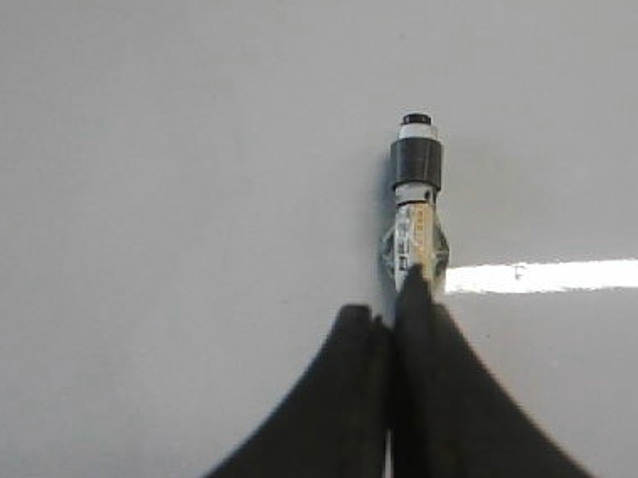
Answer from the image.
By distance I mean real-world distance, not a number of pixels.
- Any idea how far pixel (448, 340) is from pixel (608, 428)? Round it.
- 28 centimetres
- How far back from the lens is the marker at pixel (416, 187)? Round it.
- 35 centimetres
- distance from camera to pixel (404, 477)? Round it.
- 11 centimetres
